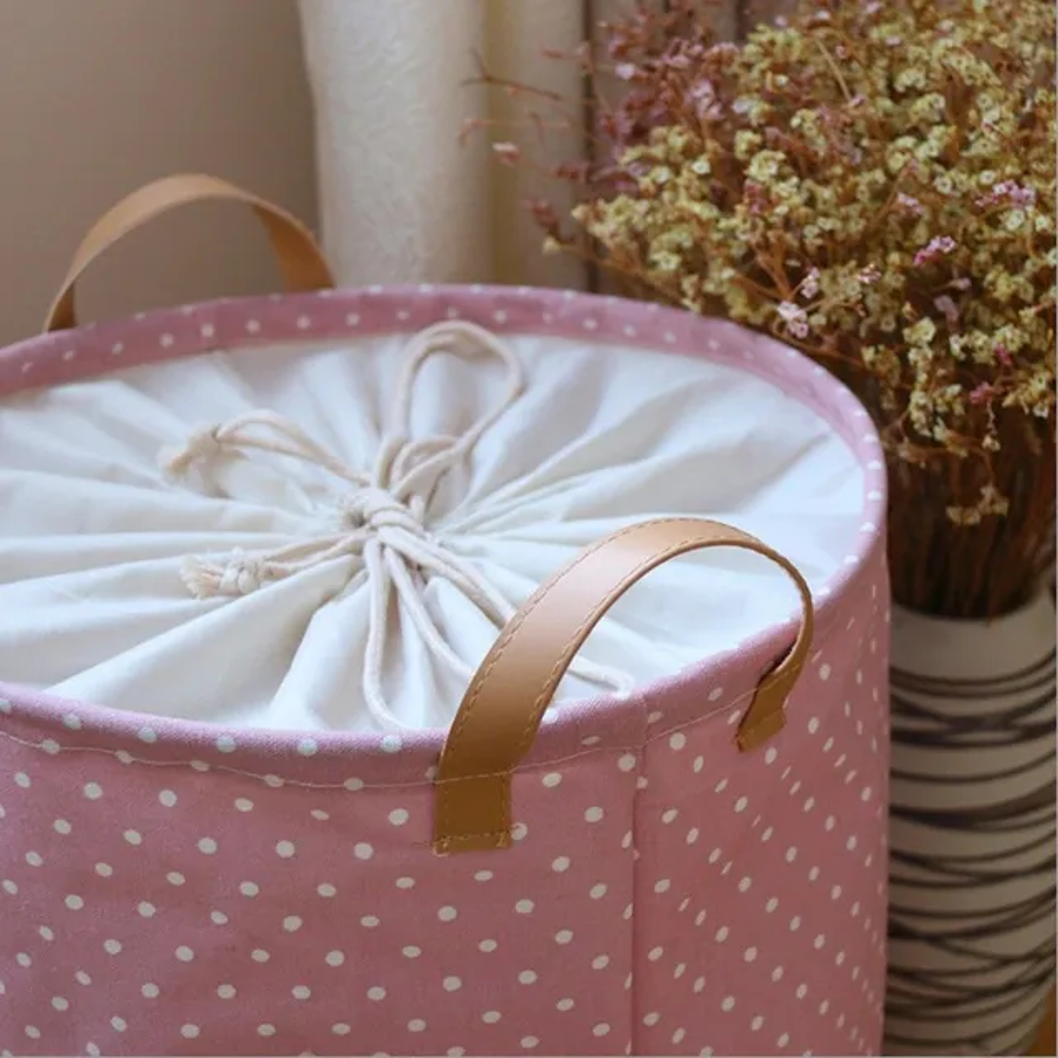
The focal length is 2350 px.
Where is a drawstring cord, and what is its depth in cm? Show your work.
Location: (374, 513)
Endpoints: (202, 427), (629, 681)
Apparent size = sqrt((629 - 202)^2 + (681 - 427)^2) = 497 px
Actual size: about 20.4 cm
Depth = focal length * actual size / apparent size = 2350 * 20.4 / 497 = 96.5 cm
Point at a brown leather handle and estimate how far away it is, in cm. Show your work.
Location: (549, 657)
Endpoints: (437, 782), (754, 538)
Apparent size = sqrt((754 - 437)^2 + (782 - 538)^2) = 400 px
Actual size: about 13.4 cm
Depth = focal length * actual size / apparent size = 2350 * 13.4 / 400 = 78.7 cm
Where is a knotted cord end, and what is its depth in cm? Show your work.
Location: (225, 576)
Endpoints: (181, 579), (273, 574)
Apparent size = sqrt((273 - 181)^2 + (579 - 574)^2) = 92 px
Actual size: about 3.7 cm
Depth = focal length * actual size / apparent size = 2350 * 3.7 / 92 = 94.5 cm
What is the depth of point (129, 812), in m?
0.80
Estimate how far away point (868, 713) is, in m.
0.93
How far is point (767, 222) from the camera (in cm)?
99.6
